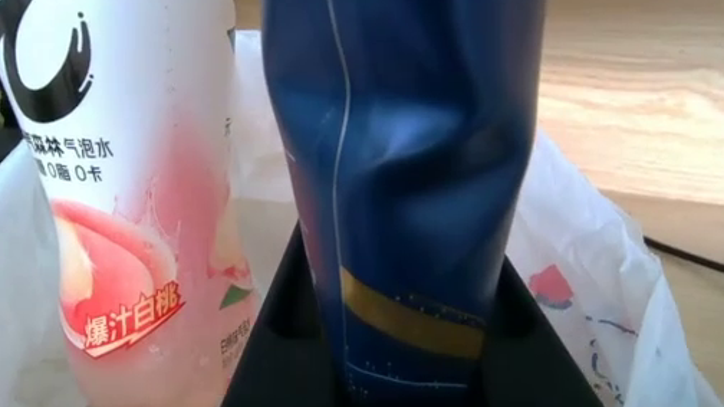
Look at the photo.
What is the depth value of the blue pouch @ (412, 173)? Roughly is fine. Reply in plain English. Close to 5cm.
